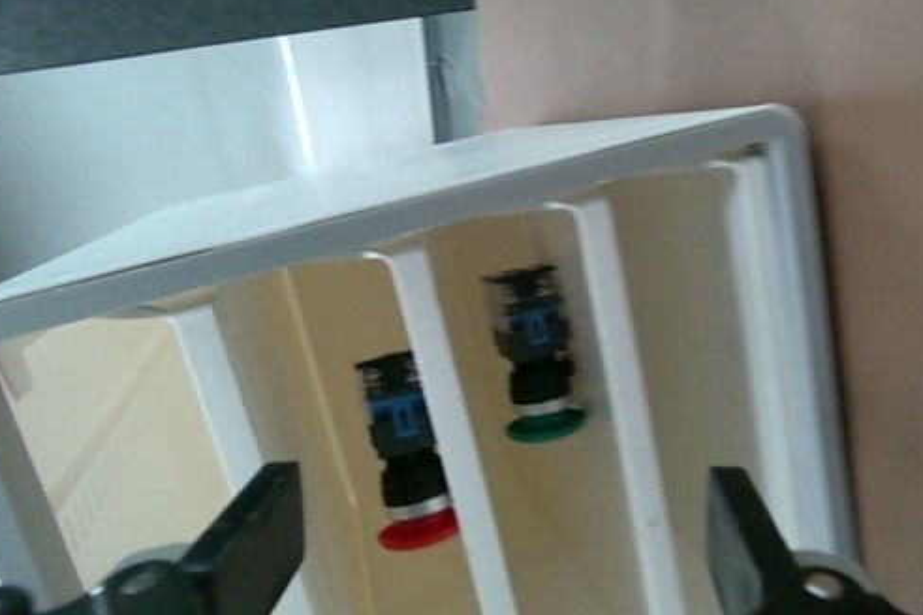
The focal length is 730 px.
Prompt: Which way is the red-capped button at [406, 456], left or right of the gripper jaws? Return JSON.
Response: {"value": "left"}

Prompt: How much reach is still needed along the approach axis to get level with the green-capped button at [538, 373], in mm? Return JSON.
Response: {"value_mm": 170}

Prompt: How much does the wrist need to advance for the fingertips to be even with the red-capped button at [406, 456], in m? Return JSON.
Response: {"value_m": 0.127}

